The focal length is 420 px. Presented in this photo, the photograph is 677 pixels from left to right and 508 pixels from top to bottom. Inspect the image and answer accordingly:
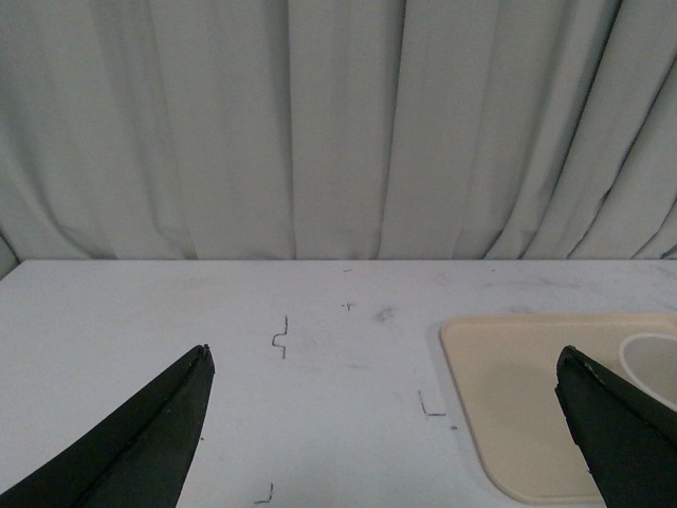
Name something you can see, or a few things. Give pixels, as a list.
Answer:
- plate [508, 401]

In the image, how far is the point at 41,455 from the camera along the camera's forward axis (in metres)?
0.352

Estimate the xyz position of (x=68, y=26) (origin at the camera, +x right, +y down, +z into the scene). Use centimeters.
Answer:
(-27.4, -23.7, 42.5)

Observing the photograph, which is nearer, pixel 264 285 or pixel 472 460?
pixel 472 460

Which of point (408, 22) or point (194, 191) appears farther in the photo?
point (194, 191)

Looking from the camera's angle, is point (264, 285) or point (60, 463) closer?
point (60, 463)

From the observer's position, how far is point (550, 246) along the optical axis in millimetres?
612

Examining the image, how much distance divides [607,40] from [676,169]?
8.01 inches

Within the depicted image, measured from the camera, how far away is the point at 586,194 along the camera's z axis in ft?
1.809

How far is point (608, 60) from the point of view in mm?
458

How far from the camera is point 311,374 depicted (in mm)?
435

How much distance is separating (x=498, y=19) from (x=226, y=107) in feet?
1.008

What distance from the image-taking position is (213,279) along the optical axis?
582 mm

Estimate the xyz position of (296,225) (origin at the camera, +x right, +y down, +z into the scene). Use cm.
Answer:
(-5.7, -4.7, 58.2)

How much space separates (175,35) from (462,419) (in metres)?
0.473

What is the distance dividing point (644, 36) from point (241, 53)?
0.426m

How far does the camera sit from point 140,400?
7.8 cm

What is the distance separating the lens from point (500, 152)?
0.527 metres
